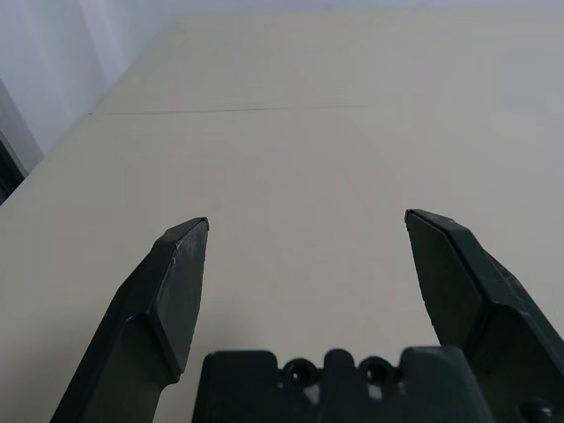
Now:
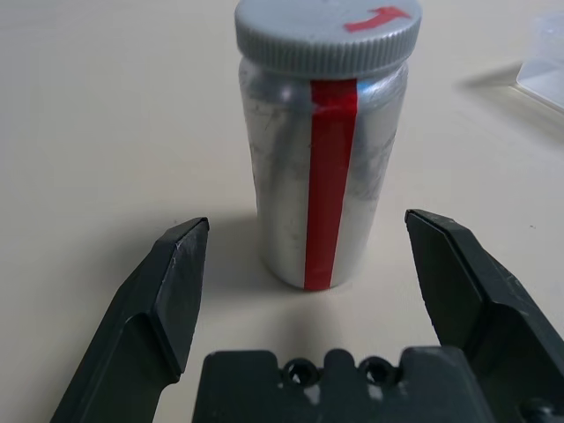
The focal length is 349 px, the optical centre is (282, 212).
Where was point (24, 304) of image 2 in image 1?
out of view
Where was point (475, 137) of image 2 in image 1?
out of view
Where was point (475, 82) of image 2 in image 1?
out of view
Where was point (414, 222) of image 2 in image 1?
on the gripper
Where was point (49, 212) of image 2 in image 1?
hidden
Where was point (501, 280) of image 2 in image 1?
on the gripper
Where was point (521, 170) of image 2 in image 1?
out of view
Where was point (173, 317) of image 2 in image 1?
on the gripper
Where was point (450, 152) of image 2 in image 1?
out of view
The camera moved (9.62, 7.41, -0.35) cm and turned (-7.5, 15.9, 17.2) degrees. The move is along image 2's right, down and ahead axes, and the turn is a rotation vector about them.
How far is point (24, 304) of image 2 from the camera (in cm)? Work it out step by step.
In image 1: out of view, so can't triangulate
Depth ≈ 15.9 cm
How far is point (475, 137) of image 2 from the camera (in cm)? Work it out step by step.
In image 1: out of view, so can't triangulate
Depth ≈ 23.6 cm
